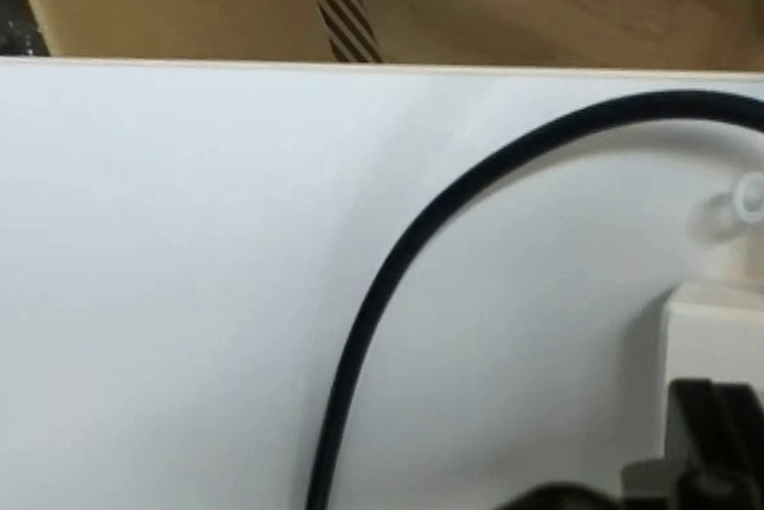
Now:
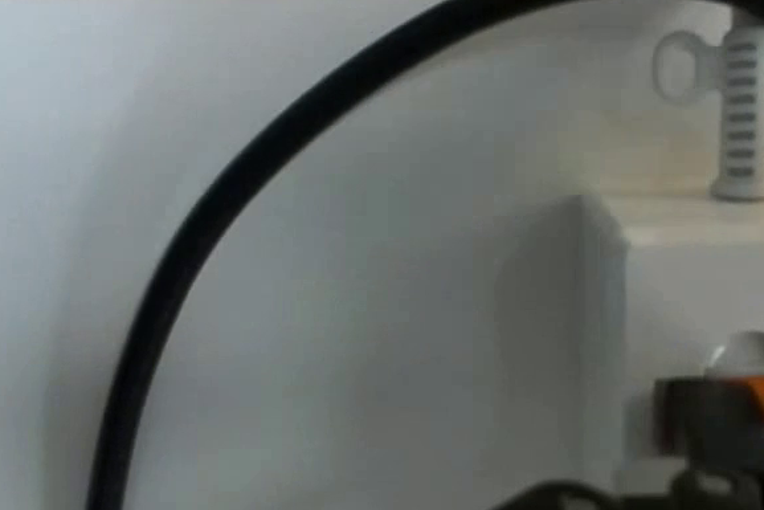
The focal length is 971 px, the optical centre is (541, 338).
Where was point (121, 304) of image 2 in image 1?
[369, 272]
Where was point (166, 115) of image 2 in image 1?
[409, 155]
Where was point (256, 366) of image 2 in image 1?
[442, 326]
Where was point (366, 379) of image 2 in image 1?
[510, 348]
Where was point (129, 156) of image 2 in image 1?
[385, 179]
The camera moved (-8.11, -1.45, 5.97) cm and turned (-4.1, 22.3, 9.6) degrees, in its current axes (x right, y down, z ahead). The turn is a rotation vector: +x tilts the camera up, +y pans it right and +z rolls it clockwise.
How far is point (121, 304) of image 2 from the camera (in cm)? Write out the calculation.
Same point in image 1: (369, 272)
Lens distortion: small
Corrected for the turn = (369, 272) rotated by (4.1, -22.3, -9.6) degrees = (-93, 255)
Disparity in x = -93 - 121 = -214 px
Pixels from centre = -93 - 541 = -634 px
Depth = (focal length · move right - pixels from centre · move ahead) / disparity = (971 · (-8.11) - (-634) · 5.97) / (-214) = (-7874.81 - (-3784.98)) / (-214) = -4089.83 / (-214) = 19.1 cm
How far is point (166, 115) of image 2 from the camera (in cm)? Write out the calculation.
Same point in image 1: (409, 155)
Lens distortion: small
Corrected for the turn = (409, 155) rotated by (4.1, -22.3, -9.6) degrees = (-68, 112)
Disparity in x = -68 - 166 = -234 px
Pixels from centre = -68 - 541 = -609 px
Depth = (focal length · move right - pixels from centre · move ahead) / disparity = (971 · (-8.11) - (-609) · 5.97) / (-234) = (-7874.81 - (-3635.73)) / (-234) = -4239.08 / (-234) = 18.1 cm
